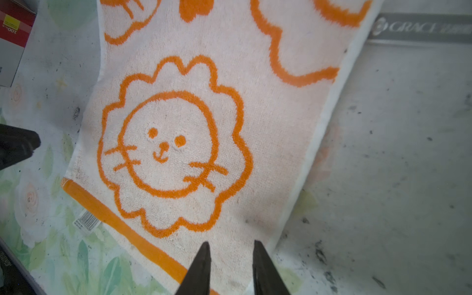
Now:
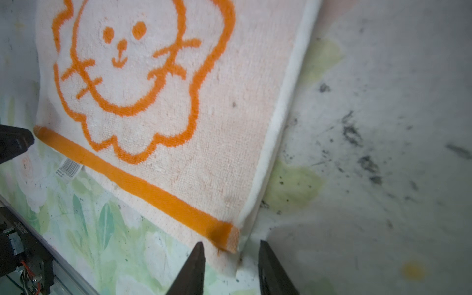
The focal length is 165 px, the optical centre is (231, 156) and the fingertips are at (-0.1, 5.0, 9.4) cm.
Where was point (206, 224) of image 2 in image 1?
out of view
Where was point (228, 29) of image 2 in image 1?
[248, 171]
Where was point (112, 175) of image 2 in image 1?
[134, 240]
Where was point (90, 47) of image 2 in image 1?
[135, 137]
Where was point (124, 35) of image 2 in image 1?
[167, 139]
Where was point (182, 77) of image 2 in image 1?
[211, 190]
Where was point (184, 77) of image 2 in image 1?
[213, 191]
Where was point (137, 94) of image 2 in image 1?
[171, 186]
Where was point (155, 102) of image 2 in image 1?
[186, 197]
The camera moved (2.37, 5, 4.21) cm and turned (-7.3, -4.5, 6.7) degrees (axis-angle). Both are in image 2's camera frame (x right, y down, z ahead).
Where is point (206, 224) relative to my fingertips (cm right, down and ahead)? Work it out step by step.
In image 1: out of view, so can't triangulate
Depth by eye: about 10.2 cm
Right of the camera: about -1.6 cm
Down from the camera: about 3.9 cm
From the fingertips = (right, down, depth) - fingertips = (-1.6, 3.9, 10.2) - (-0.1, 5.0, 9.4) = (-1.5, -1.1, 0.8) cm
Between the fingers? maybe
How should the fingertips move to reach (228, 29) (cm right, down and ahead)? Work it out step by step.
In image 1: (248, 171)
Lens distortion: small
Without the rotation = (248, 171) rotated by (7.3, 4.5, -6.7) degrees = (262, 147)
Shift in y = 147 - 29 = 118 px
Pixels from centre = 147 - 156 = -9 px
Depth = (focal length * move down - pixels from centre * move ahead) / shift = (165 * 5 - (-9) * 4.21) / 118 = (825 - (-37.89)) / 118 = 862.89 / 118 = 7.3 cm
Right of the camera: about -0.1 cm
Down from the camera: about -5.3 cm
From the fingertips = (right, down, depth) - fingertips = (-0.1, -5.3, 7.3) - (-0.1, 5.0, 9.4) = (0.0, -10.3, -2.1) cm
Between the fingers? no
